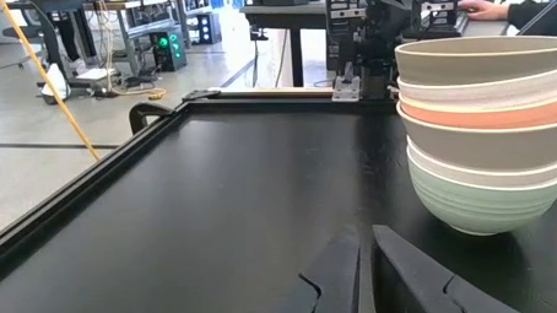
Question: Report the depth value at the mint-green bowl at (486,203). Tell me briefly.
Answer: Looks like 32.4cm.

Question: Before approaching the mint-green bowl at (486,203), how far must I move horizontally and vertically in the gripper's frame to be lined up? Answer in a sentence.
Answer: The gripper should go 11.8cm right and 7.5cm down.

